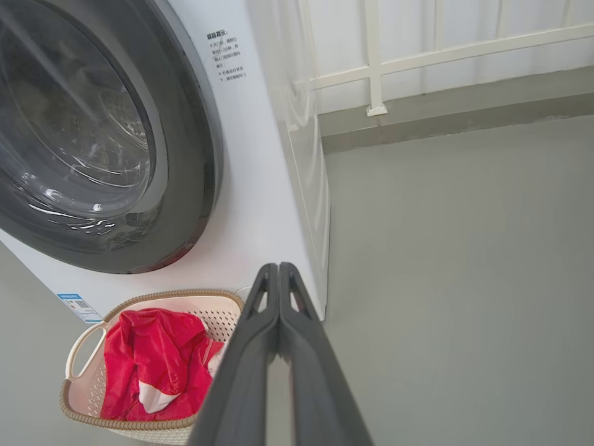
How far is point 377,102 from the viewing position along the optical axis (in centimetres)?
133.5

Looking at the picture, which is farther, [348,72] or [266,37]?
[348,72]

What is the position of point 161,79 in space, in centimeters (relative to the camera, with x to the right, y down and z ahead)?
(-14.1, -14.9, 31.1)

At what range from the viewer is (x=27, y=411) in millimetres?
566

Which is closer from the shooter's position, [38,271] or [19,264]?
[38,271]

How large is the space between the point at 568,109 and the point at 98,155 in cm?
141.6

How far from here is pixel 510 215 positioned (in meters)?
0.788

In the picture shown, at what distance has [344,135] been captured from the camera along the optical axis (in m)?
1.249

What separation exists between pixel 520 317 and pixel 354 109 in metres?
1.091

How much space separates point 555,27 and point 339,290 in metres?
1.229

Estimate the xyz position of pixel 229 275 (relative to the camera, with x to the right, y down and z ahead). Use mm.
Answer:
(-126, 97, 542)

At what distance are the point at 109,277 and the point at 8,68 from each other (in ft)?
1.261

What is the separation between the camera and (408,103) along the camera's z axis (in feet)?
4.362

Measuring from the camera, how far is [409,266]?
0.714 m

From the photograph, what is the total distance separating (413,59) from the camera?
124.8 cm

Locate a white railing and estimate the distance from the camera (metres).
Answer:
(429, 55), 1.234 metres

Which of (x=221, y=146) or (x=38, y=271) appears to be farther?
(x=38, y=271)

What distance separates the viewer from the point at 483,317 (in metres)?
0.579
